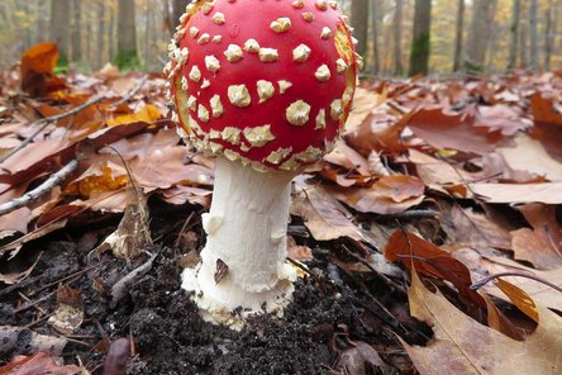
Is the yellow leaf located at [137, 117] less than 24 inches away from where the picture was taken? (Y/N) Y
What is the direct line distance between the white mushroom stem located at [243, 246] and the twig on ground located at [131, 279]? 1.8 inches
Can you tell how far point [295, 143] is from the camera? 8.6 inches
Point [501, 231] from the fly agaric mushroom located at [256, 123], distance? 5.8 inches
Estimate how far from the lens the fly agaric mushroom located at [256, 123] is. 8.5 inches
